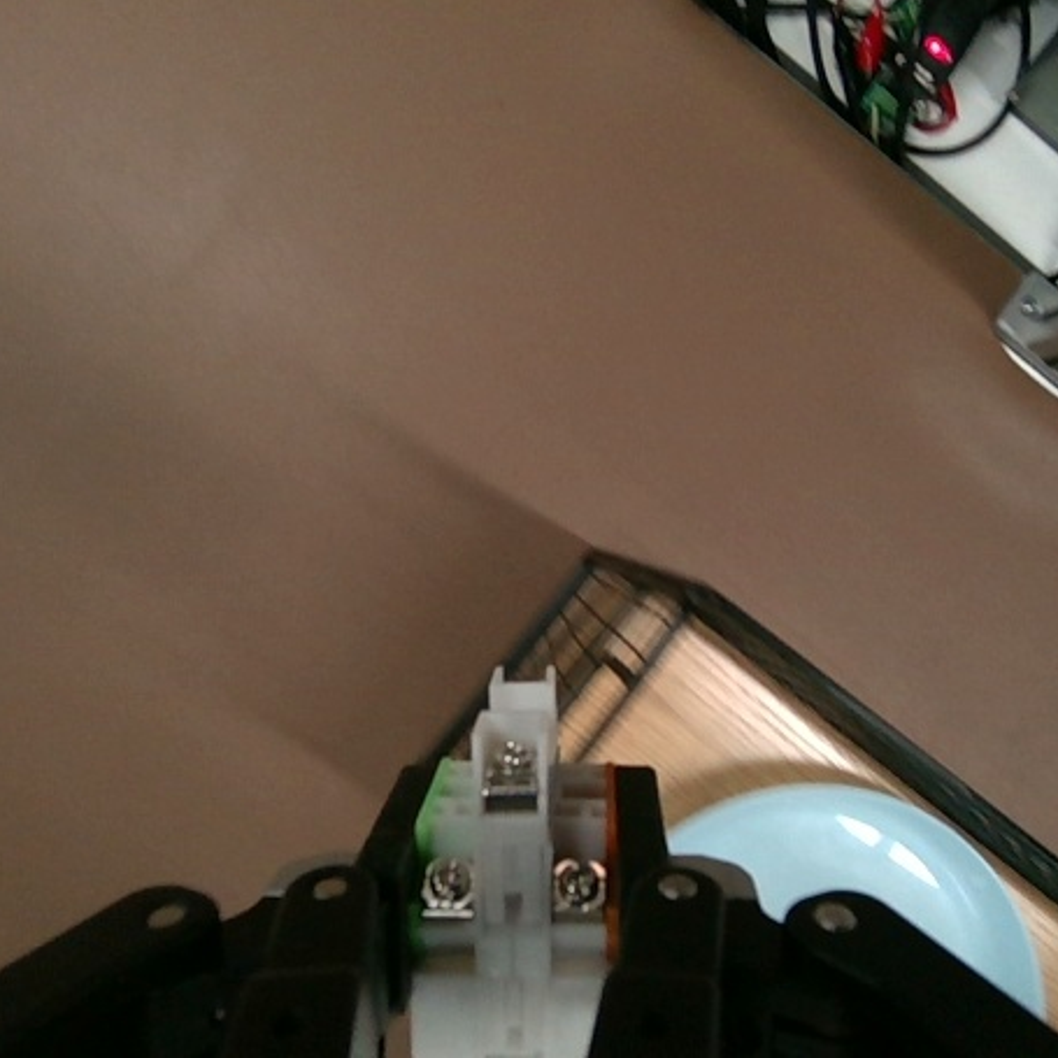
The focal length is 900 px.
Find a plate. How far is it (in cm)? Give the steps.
Position in the image: (815, 838)
Edges: (705, 810), (1026, 929)
Span in the image = √((1026 - 705)² + (929 - 810)²) = 342 px
Physical span ≈ 13.1 cm
Depth = focal length · physical span / span in the image = 900 · 13.1 / 342 = 34.5 cm
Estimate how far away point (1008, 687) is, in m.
0.525
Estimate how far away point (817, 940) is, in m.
0.106
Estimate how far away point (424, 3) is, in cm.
49.4
